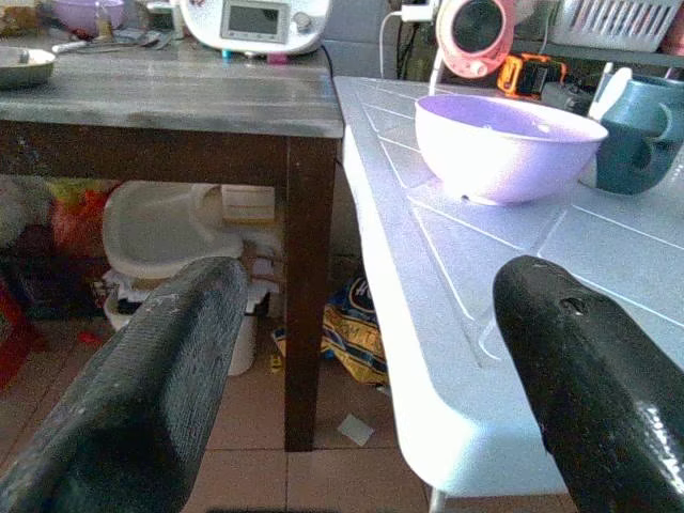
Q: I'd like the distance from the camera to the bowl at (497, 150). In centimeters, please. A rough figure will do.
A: 29cm
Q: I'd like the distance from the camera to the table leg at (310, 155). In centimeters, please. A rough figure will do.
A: 54cm
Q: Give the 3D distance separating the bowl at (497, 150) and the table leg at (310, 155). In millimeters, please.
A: 298mm
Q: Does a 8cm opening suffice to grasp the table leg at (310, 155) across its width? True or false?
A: true
